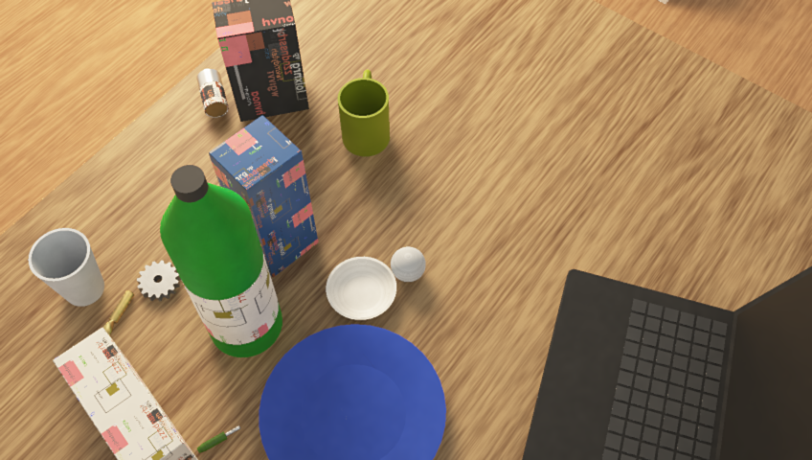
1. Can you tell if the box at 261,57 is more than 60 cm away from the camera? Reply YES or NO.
YES
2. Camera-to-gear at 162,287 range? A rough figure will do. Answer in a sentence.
I'd estimate 103 cm.
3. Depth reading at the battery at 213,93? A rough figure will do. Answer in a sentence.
It's roughly 115 cm from the lens.
